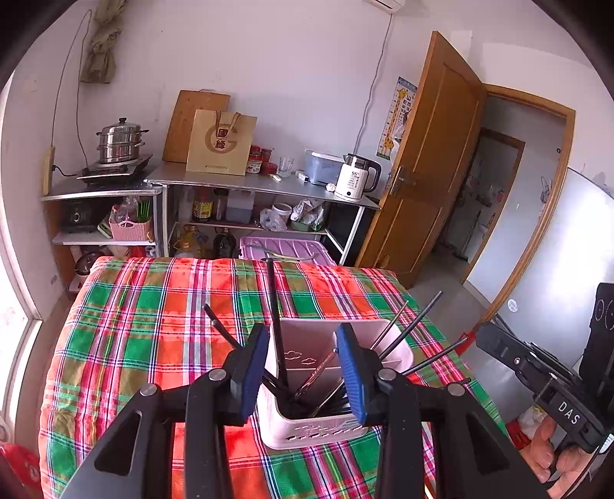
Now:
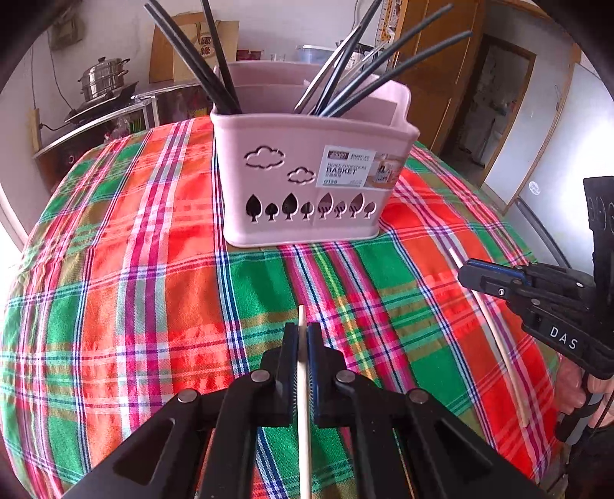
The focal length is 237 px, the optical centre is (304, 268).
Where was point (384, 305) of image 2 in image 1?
[365, 482]
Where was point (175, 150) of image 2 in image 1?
[200, 319]
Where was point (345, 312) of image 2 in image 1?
[342, 490]
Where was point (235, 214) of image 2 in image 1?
[276, 438]
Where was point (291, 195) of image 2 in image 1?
[316, 433]
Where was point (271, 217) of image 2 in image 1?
[299, 438]
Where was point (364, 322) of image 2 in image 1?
[353, 494]
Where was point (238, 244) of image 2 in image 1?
[274, 447]
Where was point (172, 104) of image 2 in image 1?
[179, 190]
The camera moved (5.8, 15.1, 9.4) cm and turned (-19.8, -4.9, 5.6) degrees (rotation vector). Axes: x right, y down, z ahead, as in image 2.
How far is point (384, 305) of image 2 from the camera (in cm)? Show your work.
Same point in image 1: (365, 482)
Lens distortion: too large to triangulate
Depth by eye ≈ 17.6 cm
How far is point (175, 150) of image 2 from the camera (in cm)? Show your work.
Same point in image 1: (200, 319)
Lens distortion: too large to triangulate
Depth by eye ≈ 28.9 cm
